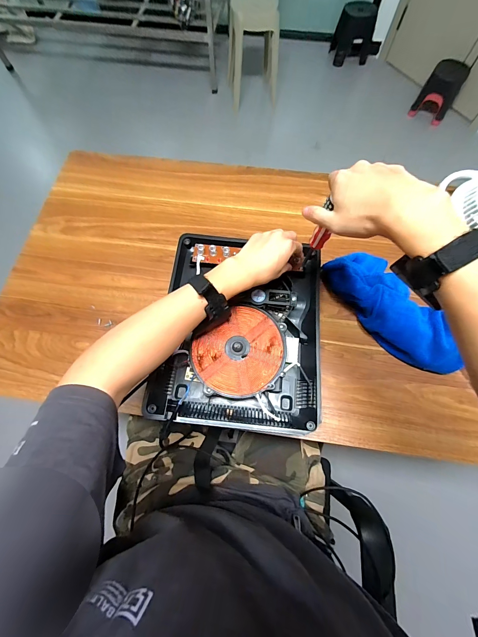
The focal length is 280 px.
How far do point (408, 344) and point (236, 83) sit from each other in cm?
208.3

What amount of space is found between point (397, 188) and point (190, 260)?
0.373m

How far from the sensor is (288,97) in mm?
2027

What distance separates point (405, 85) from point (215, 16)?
1369 millimetres

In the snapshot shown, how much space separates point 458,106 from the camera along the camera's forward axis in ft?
6.479

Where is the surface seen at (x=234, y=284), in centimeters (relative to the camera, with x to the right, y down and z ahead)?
(-0.7, -4.9, 39.4)

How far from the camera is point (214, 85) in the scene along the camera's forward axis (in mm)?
1921

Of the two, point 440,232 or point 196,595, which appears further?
point 440,232

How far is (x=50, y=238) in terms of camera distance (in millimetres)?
604

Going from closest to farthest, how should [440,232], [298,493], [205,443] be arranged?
1. [440,232]
2. [298,493]
3. [205,443]

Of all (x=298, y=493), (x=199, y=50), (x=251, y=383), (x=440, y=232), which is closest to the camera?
(x=440, y=232)

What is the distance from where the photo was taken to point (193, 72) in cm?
188.6

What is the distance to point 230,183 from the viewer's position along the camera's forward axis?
2.171 ft

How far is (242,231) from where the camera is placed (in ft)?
1.999

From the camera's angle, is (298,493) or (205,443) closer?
(298,493)

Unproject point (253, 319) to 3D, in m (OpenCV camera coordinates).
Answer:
(0.025, 0.002, 0.486)

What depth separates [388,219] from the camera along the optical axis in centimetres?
27.0

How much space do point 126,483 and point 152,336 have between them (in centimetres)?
44.9

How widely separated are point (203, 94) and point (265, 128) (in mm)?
483

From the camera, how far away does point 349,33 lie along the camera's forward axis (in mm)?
1944

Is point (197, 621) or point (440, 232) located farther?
point (440, 232)

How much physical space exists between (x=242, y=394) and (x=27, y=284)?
1.612 feet

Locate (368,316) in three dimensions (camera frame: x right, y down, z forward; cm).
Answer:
(23.4, -0.4, 50.1)
